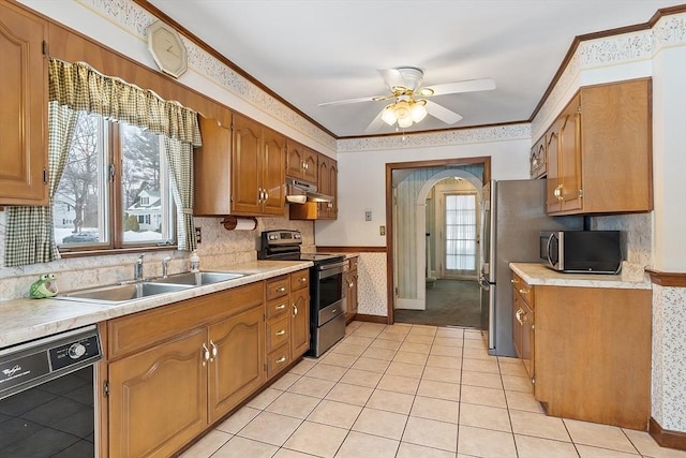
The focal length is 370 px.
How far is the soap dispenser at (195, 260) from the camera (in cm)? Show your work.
Opposite edges: (194, 250), (194, 272)
Actual size ≈ 15.8 cm
Size in pixels = 272 - 250 = 22 px
Depth = focal length * actual size / size in pixels = 370 * 15.8 / 22 = 265.7 cm
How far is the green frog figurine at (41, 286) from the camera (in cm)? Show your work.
Opposite edges: (29, 289), (57, 289)
Actual size ≈ 12.9 cm
Size in pixels = 57 - 29 = 28 px
Depth = focal length * actual size / size in pixels = 370 * 12.9 / 28 = 170.5 cm
